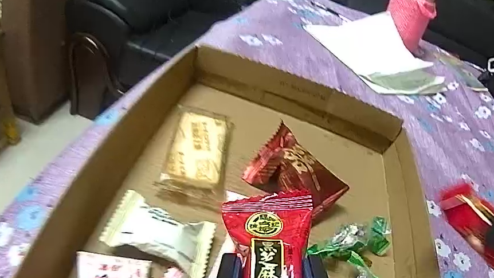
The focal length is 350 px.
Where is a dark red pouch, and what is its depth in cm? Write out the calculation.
Position in the image: (300, 172)
Endpoints: (260, 148), (324, 211)
Apparent span = sqrt((324 - 260)^2 + (211 - 148)^2) = 90 px
Actual span ≈ 6.2 cm
Distance = focal length * actual span / apparent span = 350 * 6.2 / 90 = 24.1 cm
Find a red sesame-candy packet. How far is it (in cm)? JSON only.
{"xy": [267, 232], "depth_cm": 12.3}
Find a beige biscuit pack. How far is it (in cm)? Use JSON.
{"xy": [197, 149], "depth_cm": 23.7}
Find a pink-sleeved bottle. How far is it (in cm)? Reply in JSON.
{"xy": [415, 6], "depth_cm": 51.1}
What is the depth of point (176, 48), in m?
1.111
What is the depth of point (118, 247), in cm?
18.2
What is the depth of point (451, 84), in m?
0.540
